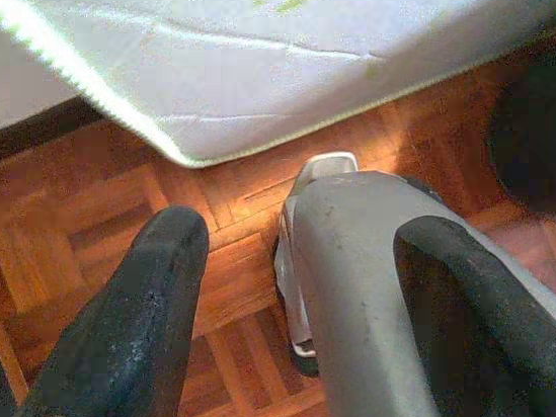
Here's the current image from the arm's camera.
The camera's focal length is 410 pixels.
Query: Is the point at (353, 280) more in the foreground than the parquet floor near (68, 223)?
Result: yes
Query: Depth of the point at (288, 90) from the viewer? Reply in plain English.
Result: The camera is separated from the point at (288, 90) by 0.342 metres.
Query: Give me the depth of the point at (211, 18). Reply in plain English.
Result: The point at (211, 18) has a depth from the camera of 0.196 metres.
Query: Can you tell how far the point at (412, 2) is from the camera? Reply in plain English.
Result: From the viewpoint of this photo, the point at (412, 2) is 0.278 metres away.
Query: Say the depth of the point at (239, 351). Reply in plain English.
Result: From the viewpoint of this photo, the point at (239, 351) is 0.584 metres away.
